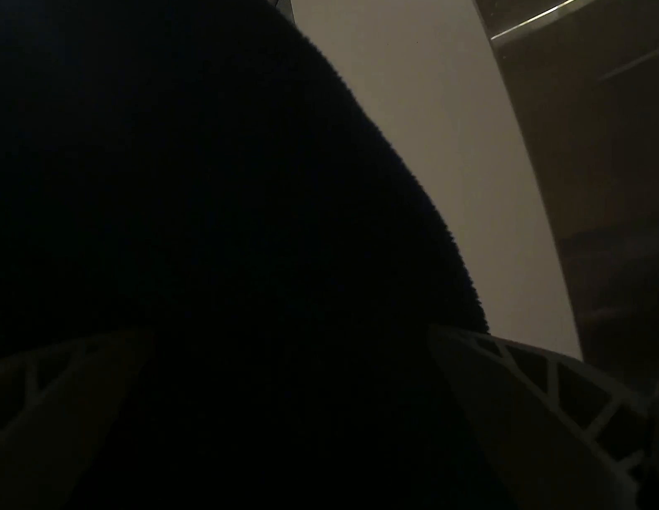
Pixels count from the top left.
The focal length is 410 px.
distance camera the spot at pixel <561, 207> about 17.2 centimetres
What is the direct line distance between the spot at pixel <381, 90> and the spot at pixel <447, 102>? about 9.2 centimetres
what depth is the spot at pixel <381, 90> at about 36.7 centimetres
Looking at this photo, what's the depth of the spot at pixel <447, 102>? about 29.5 centimetres
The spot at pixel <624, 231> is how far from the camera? about 14.8 centimetres
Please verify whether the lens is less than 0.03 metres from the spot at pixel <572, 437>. no
